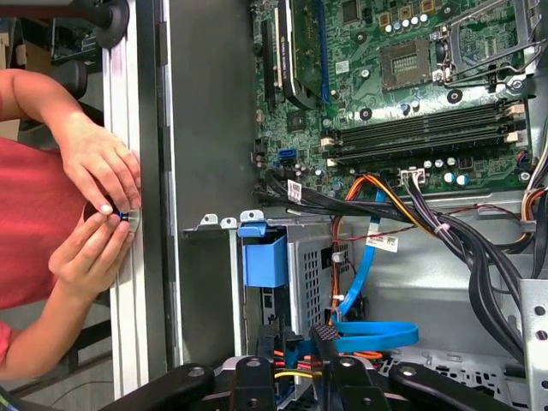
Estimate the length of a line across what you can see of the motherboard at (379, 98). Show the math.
True size ≈ 24.8 cm
Opposite edges: (257, 98), (527, 98)
Apparent size = 527 − 257 = 270 px
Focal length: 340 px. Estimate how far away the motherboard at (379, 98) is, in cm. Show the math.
Distance from the camera = focal length × true size ÷ apparent size = 340 × 24.8 ÷ 270 = 31.2 cm
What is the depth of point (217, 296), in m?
0.299
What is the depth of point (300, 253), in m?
0.227
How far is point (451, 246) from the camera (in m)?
0.233
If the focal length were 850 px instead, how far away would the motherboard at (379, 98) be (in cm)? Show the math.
Distance from the camera = focal length × true size ÷ apparent size = 850 × 24.8 ÷ 270 = 78.1 cm
